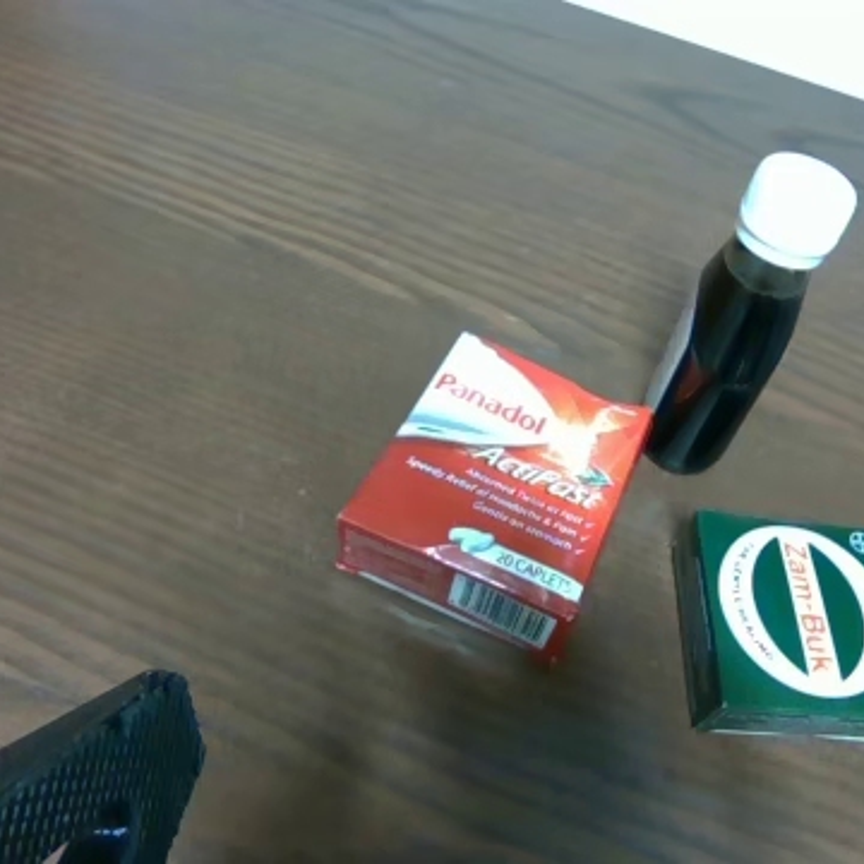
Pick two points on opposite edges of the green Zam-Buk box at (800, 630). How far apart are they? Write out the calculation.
Physical span ≈ 6.5 cm
Edges: (794, 731), (807, 525)
Span in the image = √((807 - 794)² + (731 - 525)²) = 206 px
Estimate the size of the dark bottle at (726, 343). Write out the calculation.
Physical span ≈ 11.5 cm
Edges: (665, 468), (818, 161)
Span in the image = √((818 - 665)² + (468 - 161)²) = 343 px
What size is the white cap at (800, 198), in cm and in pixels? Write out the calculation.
Physical span ≈ 3.3 cm
Edges: (770, 259), (820, 160)
Span in the image = √((820 - 770)² + (259 - 160)²) = 111 px
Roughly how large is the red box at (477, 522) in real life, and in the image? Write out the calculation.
Physical span ≈ 8.6 cm
Edges: (438, 609), (546, 370)
Span in the image = √((546 - 438)² + (609 - 370)²) = 262 px
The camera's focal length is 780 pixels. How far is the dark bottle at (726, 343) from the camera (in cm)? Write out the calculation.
Depth = focal length × physical span / span in the image = 780 × 11.5 / 343 = 26.2 cm
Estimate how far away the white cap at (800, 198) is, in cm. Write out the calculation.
Depth = focal length × physical span / span in the image = 780 × 3.3 / 111 = 23.2 cm
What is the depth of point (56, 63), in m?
0.37
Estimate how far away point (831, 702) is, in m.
0.21
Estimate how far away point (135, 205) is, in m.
0.32
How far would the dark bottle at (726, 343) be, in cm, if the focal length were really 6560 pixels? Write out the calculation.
Depth = focal length × physical span / span in the image = 6560 × 11.5 / 343 = 219.9 cm
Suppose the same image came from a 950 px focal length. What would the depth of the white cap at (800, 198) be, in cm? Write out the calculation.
Depth = focal length × physical span / span in the image = 950 × 3.3 / 111 = 28.2 cm
